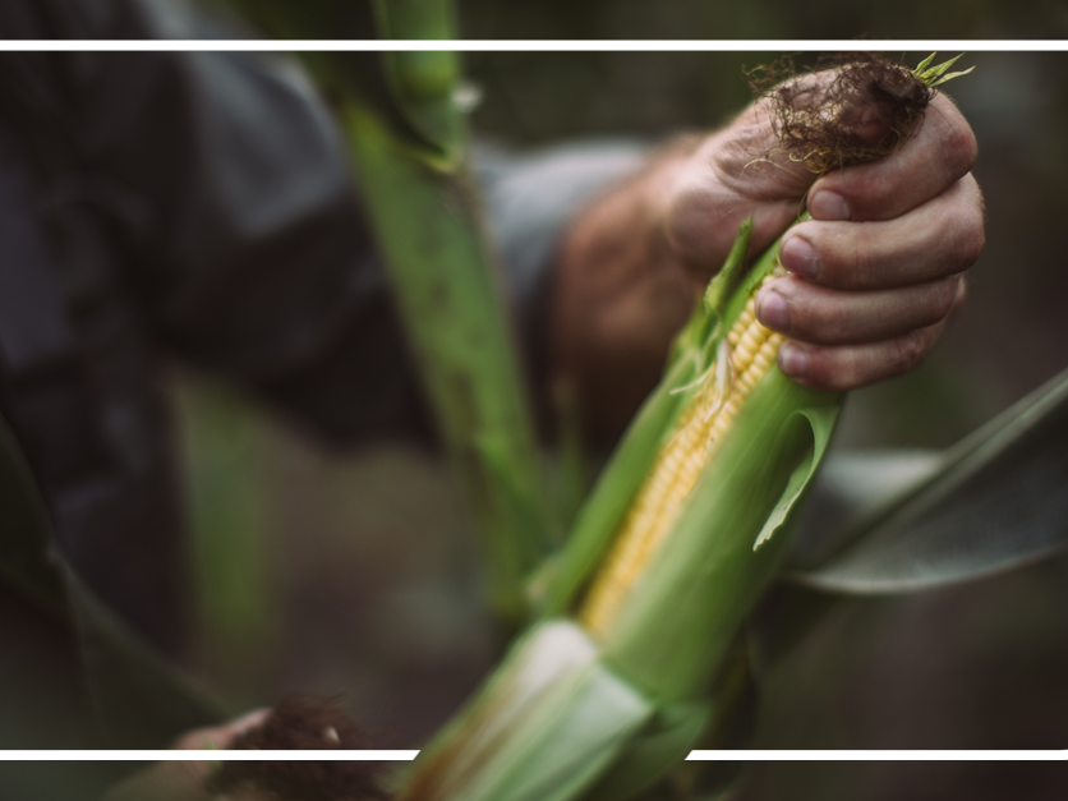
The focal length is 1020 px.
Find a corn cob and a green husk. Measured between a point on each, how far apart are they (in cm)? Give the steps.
Corn cob: at (681, 463), depth: about 40.0 cm
Green husk: at (664, 597), depth: about 40.5 cm
Gap across the image: about 5.4 cm
Depth gap = 40.5 - 40.0 = 0.5 cm
Total distance = sqrt(gap across the image^2 + depth gap^2) = sqrt(5.4^2 + 0.5^2) = 5.4 cm
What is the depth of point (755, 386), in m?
0.363
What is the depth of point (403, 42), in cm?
45.5
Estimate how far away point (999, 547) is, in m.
0.419
